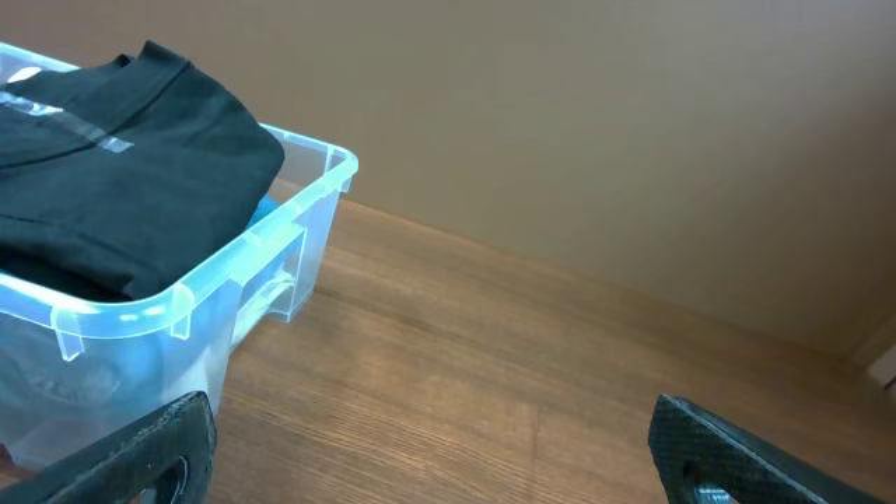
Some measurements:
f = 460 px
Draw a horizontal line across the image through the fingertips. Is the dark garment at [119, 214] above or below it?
In the image, the dark garment at [119, 214] is above the fingertips.
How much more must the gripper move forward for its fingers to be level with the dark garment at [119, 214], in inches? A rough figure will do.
Looks like 6 in.
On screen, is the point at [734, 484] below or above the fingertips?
The point at [734, 484] appears below the fingertips in the camera image.
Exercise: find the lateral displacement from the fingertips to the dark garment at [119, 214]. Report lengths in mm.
Roughly 166 mm to the left for the dark garment at [119, 214].
